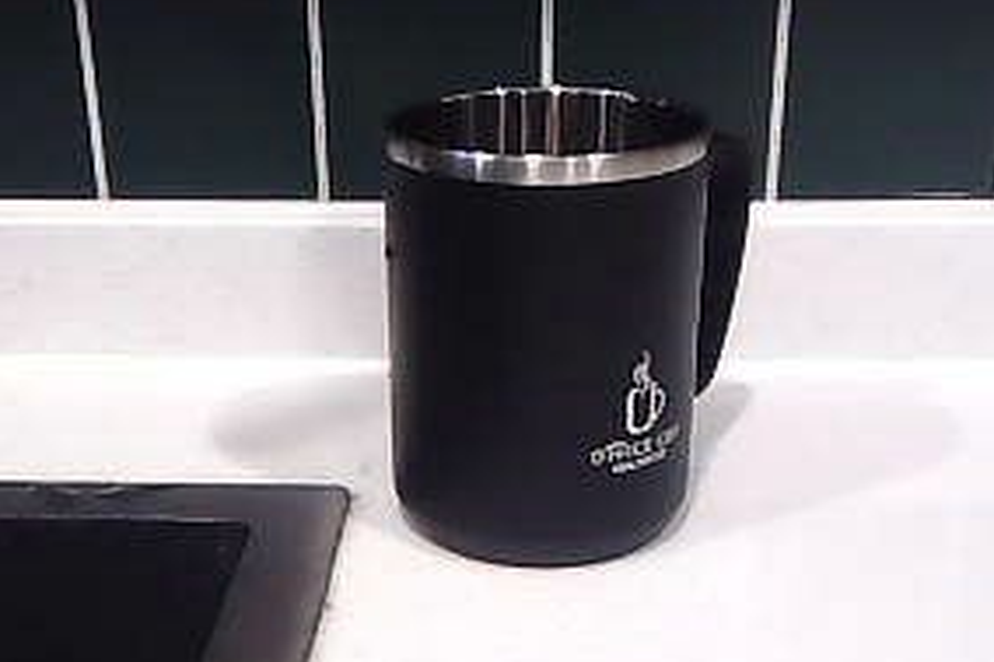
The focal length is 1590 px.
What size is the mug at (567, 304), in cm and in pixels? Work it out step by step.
True span ≈ 13.1 cm
Edge pixels: (567, 89), (567, 562)
Apparent span = 562 − 89 = 473 px
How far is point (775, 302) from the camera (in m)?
0.548
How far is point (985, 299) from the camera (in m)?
0.544
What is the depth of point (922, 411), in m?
0.518
